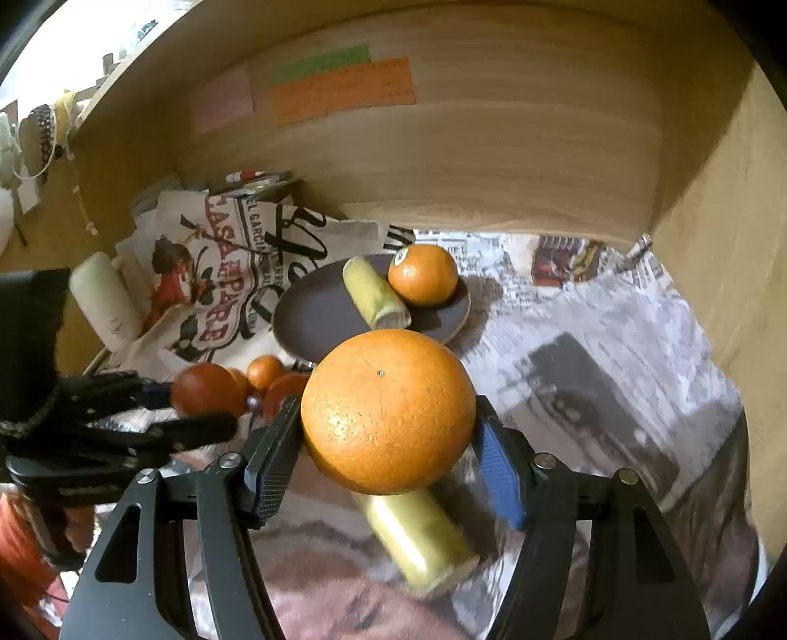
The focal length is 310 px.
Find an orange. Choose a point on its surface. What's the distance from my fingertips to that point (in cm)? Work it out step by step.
Where the fingertips would meet: pixel (387, 410), depth ≈ 12.9 cm
Orange: pixel (389, 403), depth ≈ 8.6 cm
Ahead = object depth - fingertip depth = 8.6 - 12.9 = -4.3 cm
Right of the fingertips ≈ 0.0 cm
Down from the fingertips ≈ -1.4 cm
Straight-line distance = √(ahead² + right² + down²) = √((-4.3)² + 0.0² + (-1.4)²) = 4.5 cm
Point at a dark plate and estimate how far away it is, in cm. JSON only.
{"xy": [315, 314], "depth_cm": 30.7}
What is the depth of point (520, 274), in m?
0.339
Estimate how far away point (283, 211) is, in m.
0.334
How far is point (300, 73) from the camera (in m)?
0.285
